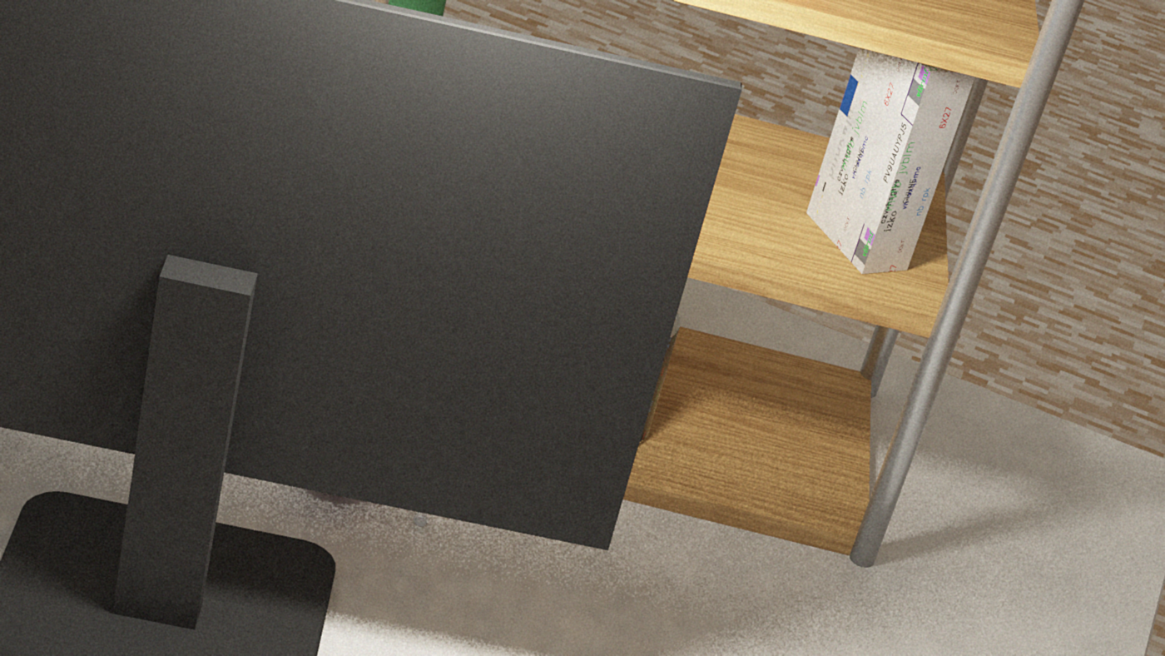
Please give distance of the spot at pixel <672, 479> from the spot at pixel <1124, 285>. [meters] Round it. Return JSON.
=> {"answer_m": 1.9}
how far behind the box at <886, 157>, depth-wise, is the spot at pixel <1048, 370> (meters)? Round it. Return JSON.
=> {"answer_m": 1.6}
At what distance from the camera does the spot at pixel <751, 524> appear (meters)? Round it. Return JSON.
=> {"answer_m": 1.8}
